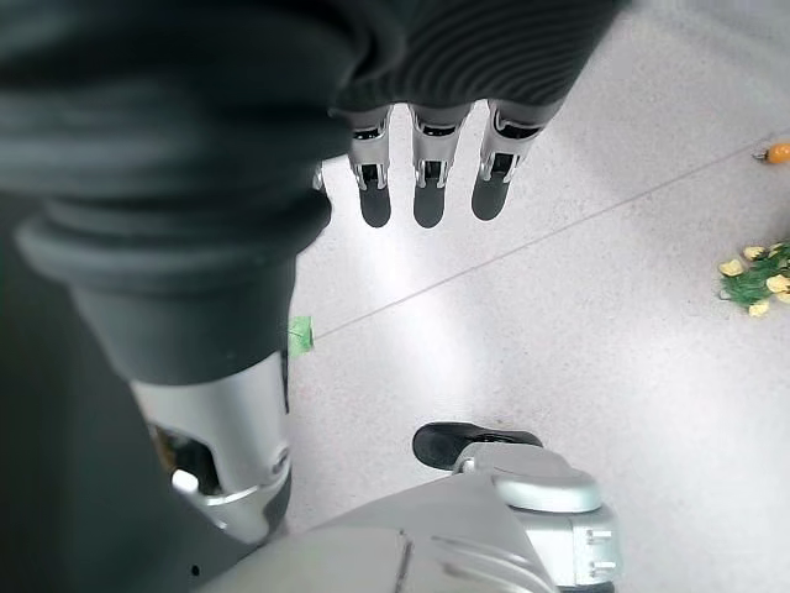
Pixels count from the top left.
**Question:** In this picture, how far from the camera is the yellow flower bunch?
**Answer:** Around 50.9 cm.

